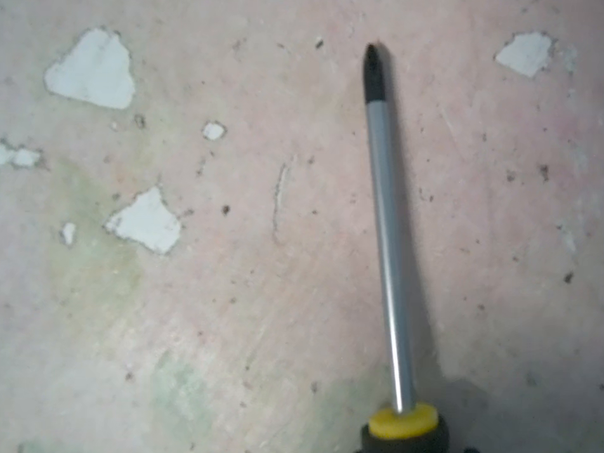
Input: Depth of point x=271, y=7 from the viewer (millimetres)?
Output: 100
Input: Measure how far point x=487, y=103 and the worn floral tabletop at x=56, y=322 are from each other. I need it in millimetres.
Output: 108
Input: What's the depth to the worn floral tabletop at x=56, y=322 (millimetres)?
Output: 113
Input: Point x=13, y=230 nearer to the lens than point x=393, y=399?
Output: nope
Input: What is the depth value of point x=596, y=196 (millimetres)?
Output: 82
Input: Find the real distance, not the image one, between point x=575, y=303 and point x=271, y=7. I need it in millimetres.
Output: 92
Input: I'd like to know the distance between point x=506, y=436 and point x=393, y=399. I need it in millimetres.
Output: 27
